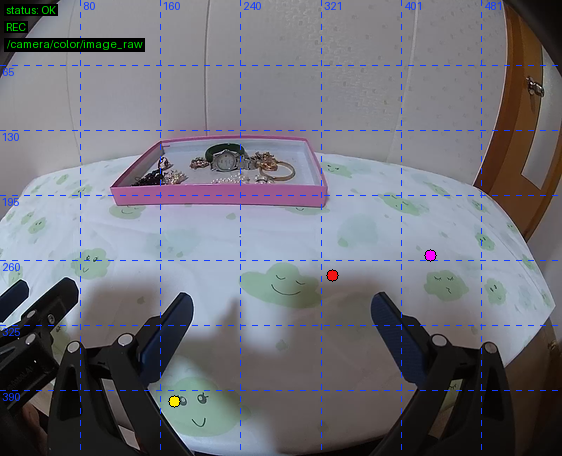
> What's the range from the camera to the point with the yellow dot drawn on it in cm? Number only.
9.8
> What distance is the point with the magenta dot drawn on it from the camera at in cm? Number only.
21.0
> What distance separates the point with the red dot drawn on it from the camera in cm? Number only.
18.8
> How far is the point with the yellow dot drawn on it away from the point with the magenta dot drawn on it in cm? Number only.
28.5
